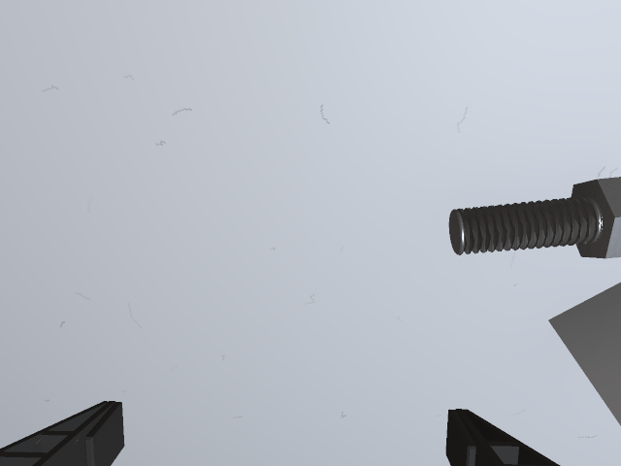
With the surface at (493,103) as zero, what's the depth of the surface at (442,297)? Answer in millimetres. 37
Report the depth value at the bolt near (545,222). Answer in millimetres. 143
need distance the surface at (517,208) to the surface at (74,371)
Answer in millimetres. 193
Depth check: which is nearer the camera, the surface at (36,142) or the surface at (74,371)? surface at (36,142)
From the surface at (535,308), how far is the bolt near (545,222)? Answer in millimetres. 54
